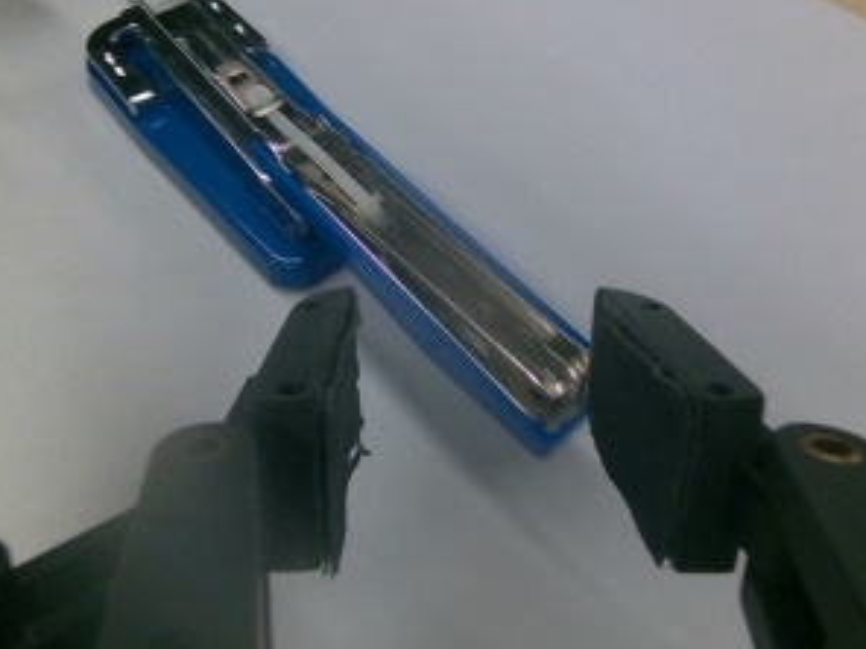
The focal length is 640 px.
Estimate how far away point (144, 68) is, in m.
0.214
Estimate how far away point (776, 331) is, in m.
0.183
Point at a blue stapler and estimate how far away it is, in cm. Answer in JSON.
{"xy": [317, 209], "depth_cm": 16.2}
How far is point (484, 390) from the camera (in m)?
0.138
